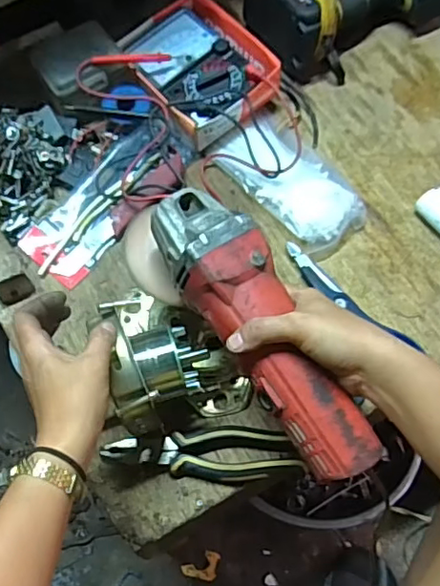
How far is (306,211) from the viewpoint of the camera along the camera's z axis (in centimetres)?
66.5

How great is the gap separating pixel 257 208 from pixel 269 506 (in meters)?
0.374

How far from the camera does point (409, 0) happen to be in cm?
79.7

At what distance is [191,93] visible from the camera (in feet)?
2.352

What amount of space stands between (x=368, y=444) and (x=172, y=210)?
23.6 centimetres

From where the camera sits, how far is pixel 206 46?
2.452 feet

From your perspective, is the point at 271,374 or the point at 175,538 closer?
the point at 271,374

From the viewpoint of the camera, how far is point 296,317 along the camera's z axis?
0.417m

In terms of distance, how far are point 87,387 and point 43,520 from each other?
10.3 centimetres

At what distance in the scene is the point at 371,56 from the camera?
2.639ft

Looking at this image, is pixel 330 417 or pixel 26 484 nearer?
pixel 26 484

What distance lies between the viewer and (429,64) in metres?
0.798

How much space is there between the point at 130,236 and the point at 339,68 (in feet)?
1.303

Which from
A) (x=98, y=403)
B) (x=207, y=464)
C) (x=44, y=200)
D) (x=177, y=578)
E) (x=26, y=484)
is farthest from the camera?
(x=177, y=578)

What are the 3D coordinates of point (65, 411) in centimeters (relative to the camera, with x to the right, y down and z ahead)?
(-11.2, 8.7, 40.0)

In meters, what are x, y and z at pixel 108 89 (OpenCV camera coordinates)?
(-0.131, -0.222, 0.732)

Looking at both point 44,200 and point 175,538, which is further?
point 175,538

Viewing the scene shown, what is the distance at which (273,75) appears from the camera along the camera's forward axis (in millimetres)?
724

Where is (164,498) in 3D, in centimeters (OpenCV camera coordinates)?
(-5.3, 19.7, 51.5)

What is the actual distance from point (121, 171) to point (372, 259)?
29.4 centimetres

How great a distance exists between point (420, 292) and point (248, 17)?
0.407 m

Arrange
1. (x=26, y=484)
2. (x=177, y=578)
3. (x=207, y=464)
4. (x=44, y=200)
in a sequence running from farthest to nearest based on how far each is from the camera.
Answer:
(x=177, y=578)
(x=44, y=200)
(x=207, y=464)
(x=26, y=484)

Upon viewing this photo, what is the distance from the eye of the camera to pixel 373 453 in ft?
1.365
